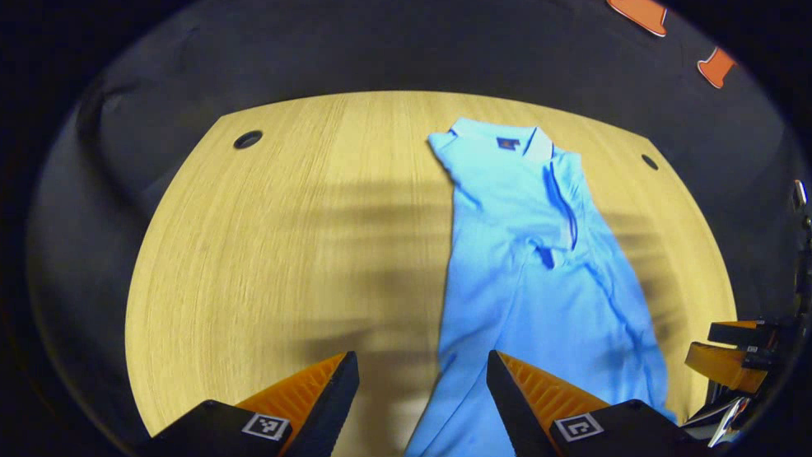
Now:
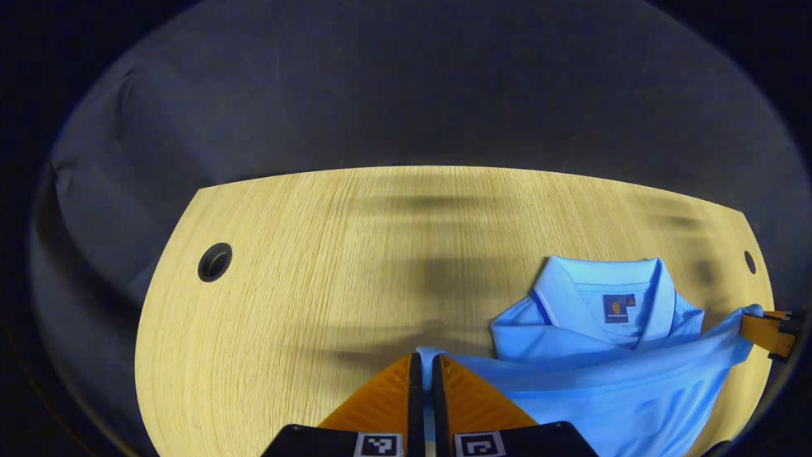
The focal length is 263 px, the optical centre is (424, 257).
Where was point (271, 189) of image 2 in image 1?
[287, 102]
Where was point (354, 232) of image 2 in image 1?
[347, 113]
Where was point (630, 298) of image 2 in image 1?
[519, 142]
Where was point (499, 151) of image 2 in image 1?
[433, 78]
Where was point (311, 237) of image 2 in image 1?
[320, 117]
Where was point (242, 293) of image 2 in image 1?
[272, 145]
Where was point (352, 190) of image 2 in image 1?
[344, 98]
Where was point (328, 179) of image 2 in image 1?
[327, 95]
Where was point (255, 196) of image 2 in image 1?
[275, 106]
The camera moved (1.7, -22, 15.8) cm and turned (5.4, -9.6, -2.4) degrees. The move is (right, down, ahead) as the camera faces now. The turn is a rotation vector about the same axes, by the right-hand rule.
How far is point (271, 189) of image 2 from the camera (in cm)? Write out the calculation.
Same point in image 1: (287, 102)
Lens distortion: too large to triangulate
Depth ≈ 30.4 cm
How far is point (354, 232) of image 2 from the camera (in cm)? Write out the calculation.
Same point in image 1: (347, 113)
Lens distortion: too large to triangulate
Depth ≈ 26.2 cm
